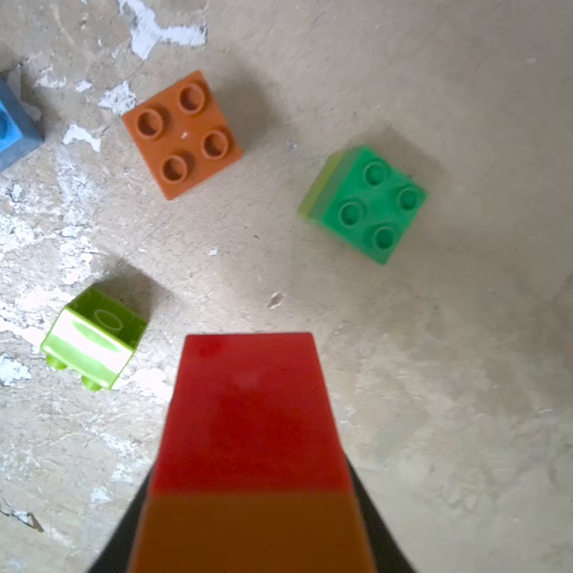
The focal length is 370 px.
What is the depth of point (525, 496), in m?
0.212
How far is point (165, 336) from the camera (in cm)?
17.8
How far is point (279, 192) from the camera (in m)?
0.174
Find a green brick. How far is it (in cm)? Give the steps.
Pixel: (94, 336)
Opposite edges: (57, 317), (128, 360)
Size in pixels = √((128 - 57)² + (360 - 317)²) = 83 px
True size ≈ 3.1 cm
Depth = focal length · true size / size in pixels = 370 · 3.1 / 83 = 13.8 cm
